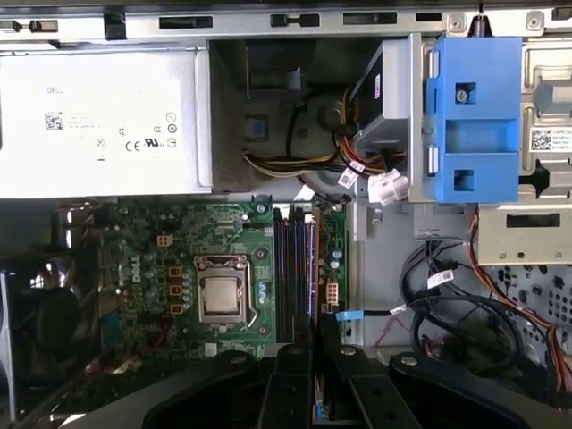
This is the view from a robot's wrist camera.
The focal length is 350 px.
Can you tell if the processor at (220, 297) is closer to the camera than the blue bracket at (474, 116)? No
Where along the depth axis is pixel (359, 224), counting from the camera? That's 34 cm.
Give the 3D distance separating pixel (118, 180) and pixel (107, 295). About 20 cm.
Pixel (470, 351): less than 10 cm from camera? No
